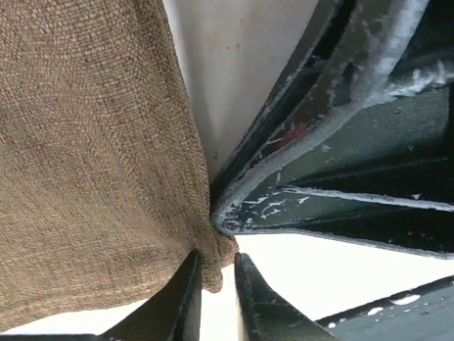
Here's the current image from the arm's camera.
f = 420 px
> Along the gripper's forward direction, how far do the fingertips have left to the cloth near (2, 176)? A rough figure will do. Tell me briefly.
12 mm from the fingertips.
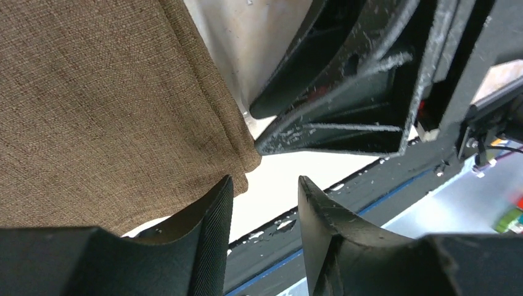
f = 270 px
> Along the gripper's forward direction, how far do the fingertips have left to the cloth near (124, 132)? A rough figure will do. Tell me briefly.
19 mm from the fingertips.
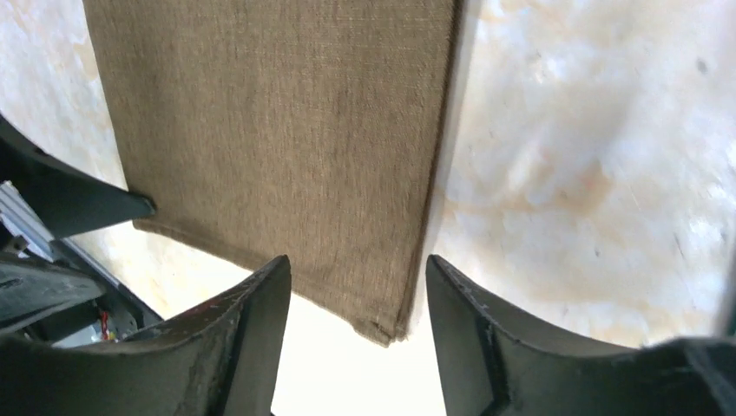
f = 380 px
> Along the gripper's forward direction, how far do the fingertips have left to the cloth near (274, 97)? A rough figure will do. Tell me briefly.
89 mm from the fingertips.
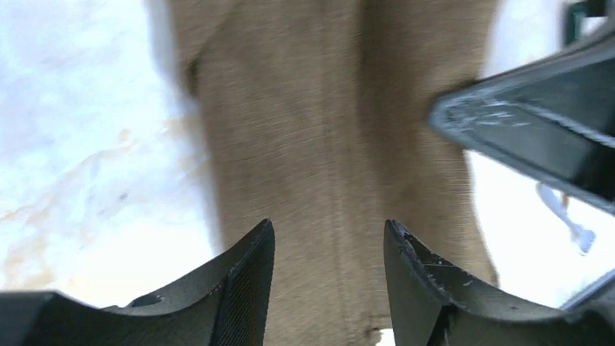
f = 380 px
> Along the gripper's forward direction, how far do the fingertips have left to the cloth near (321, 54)? A rough figure will do. Tell me briefly.
78 mm from the fingertips.
